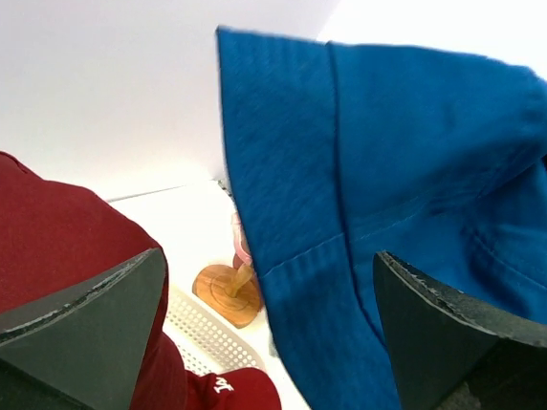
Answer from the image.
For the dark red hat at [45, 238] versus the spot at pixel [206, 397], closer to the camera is the dark red hat at [45, 238].
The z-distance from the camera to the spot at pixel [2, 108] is 20.1 inches.
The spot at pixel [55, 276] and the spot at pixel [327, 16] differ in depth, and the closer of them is the spot at pixel [55, 276].
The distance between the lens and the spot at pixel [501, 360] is 2.4 inches.
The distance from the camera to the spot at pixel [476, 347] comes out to 2.7 inches.
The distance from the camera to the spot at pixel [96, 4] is 19.4 inches.
